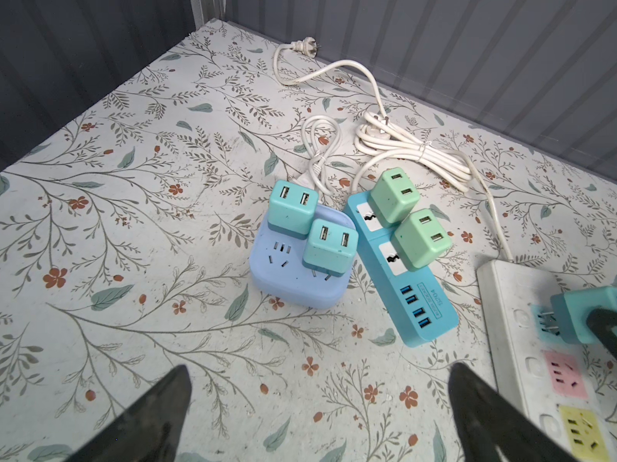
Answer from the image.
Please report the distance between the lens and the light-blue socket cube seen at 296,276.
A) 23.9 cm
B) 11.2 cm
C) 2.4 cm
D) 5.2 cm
A) 23.9 cm
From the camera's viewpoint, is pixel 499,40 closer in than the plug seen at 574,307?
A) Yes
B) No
B) No
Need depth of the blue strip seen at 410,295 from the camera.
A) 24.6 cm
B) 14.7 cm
A) 24.6 cm
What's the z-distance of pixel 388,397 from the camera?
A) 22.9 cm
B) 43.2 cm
A) 22.9 cm
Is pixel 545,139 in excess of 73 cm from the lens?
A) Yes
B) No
B) No
